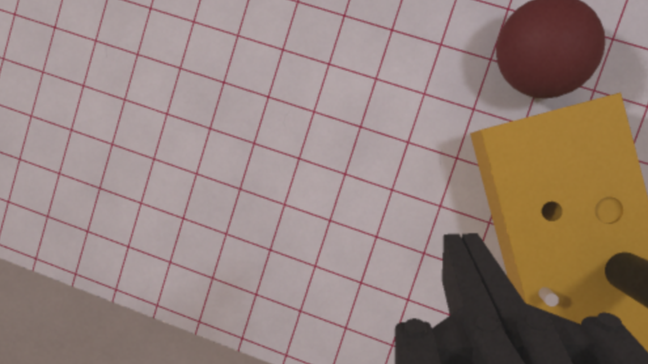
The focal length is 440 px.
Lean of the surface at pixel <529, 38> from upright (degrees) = 54
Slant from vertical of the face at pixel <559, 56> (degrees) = 67
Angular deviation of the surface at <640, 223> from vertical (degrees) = 90
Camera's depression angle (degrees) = 78
